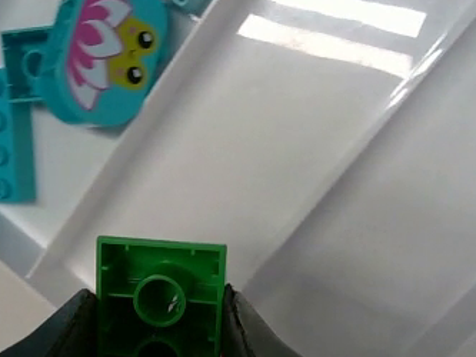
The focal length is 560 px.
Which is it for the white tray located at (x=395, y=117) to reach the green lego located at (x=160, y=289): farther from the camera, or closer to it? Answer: closer
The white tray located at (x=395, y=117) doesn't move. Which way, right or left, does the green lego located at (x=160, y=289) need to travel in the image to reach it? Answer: right
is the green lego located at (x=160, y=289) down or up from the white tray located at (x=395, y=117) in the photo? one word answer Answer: down
